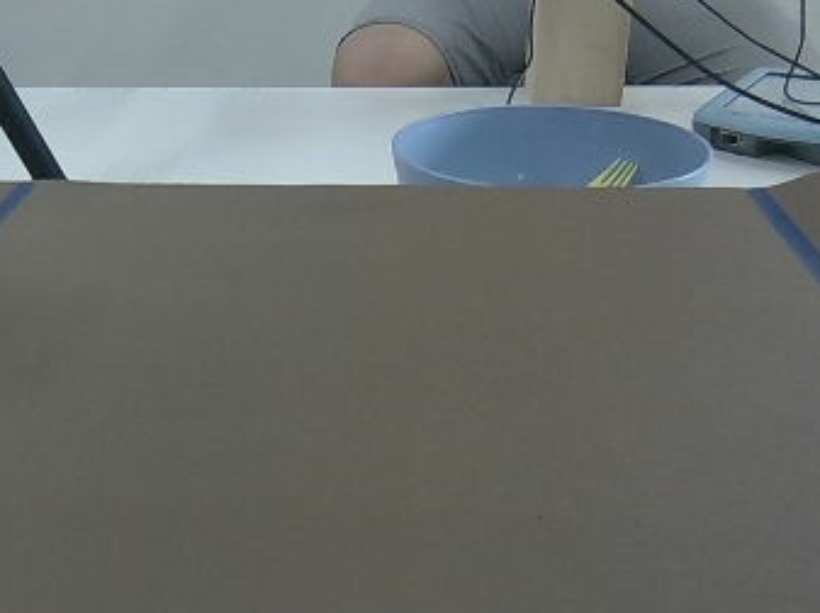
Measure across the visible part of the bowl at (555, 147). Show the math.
Actual size ≈ 19.6 cm
Edge pixels: (392, 145), (709, 145)
Apparent size = 709 - 392 = 317 px
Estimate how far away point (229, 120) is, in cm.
114.8
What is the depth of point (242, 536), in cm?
33.6
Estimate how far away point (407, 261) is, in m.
0.525
